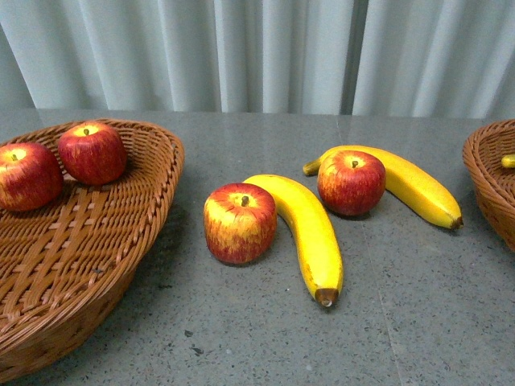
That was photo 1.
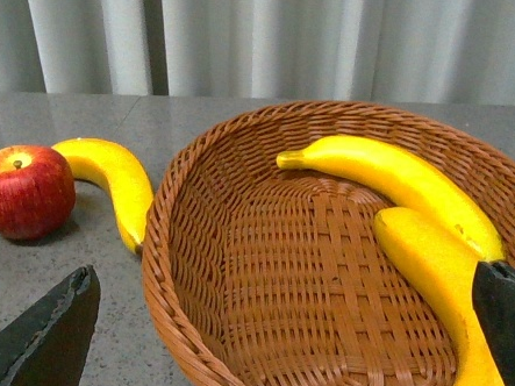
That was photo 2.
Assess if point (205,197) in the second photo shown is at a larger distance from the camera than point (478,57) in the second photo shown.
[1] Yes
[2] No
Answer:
[2] No
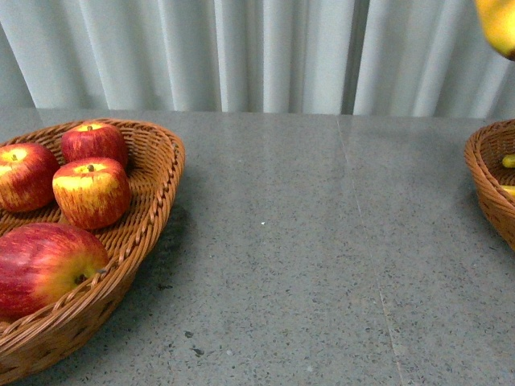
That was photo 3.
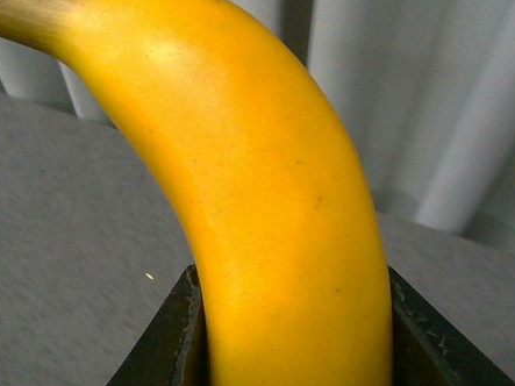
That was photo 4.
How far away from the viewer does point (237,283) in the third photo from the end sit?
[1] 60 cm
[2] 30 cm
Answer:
[2] 30 cm
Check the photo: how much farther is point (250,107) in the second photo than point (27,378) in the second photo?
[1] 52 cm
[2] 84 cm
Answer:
[1] 52 cm
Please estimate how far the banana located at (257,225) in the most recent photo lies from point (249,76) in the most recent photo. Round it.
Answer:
3 cm
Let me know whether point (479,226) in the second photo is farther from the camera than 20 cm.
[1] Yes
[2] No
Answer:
[1] Yes
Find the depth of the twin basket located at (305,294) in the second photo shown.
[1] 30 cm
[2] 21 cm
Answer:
[1] 30 cm
